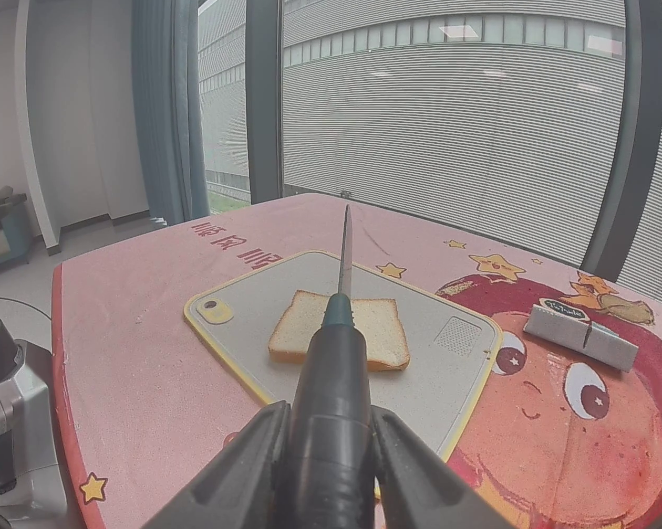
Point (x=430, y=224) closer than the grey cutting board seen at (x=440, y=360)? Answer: No.
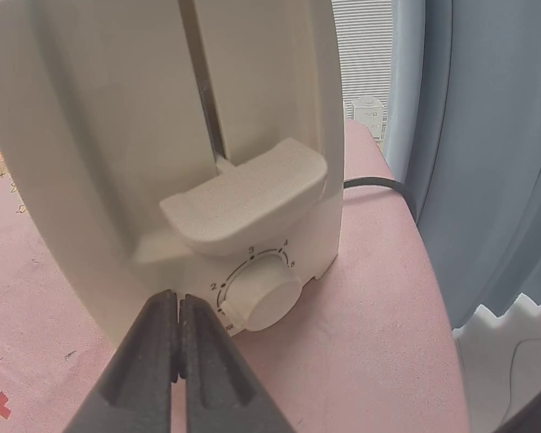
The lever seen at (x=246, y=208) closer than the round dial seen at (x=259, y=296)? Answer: Yes.
